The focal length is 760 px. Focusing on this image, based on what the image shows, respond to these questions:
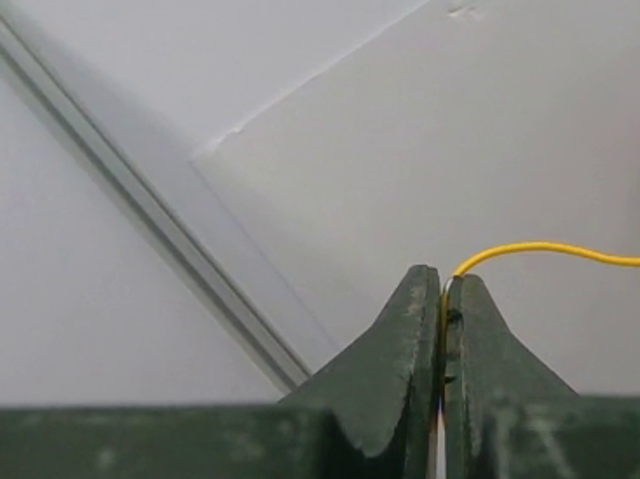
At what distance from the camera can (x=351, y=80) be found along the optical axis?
28.64 inches

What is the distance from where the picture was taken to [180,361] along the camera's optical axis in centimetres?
83.6

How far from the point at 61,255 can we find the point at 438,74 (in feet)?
1.363

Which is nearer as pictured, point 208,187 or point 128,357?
point 208,187

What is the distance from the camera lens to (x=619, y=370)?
0.804 m

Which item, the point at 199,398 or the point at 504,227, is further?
the point at 199,398

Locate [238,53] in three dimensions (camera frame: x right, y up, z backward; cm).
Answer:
(-7.5, 17.8, -73.2)

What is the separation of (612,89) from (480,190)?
0.543 feet

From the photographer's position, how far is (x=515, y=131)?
2.376 ft

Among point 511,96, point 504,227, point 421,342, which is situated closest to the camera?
point 421,342

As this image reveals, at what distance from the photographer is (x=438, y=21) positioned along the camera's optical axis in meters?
0.695

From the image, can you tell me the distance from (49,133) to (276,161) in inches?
8.35

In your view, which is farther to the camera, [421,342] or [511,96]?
[511,96]

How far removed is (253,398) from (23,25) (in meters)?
0.434

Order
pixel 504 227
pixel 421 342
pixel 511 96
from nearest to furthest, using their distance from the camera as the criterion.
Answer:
pixel 421 342, pixel 511 96, pixel 504 227

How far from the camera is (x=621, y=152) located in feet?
2.351

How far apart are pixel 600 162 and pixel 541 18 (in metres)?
0.158

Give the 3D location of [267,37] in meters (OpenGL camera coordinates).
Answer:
(-0.047, 0.192, -0.723)

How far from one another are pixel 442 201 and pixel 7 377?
1.611 ft

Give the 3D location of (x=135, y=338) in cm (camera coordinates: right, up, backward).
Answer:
(-18.5, -10.1, -83.1)

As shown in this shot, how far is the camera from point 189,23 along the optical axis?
0.728m

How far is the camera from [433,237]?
0.775 meters

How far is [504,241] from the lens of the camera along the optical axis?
767mm
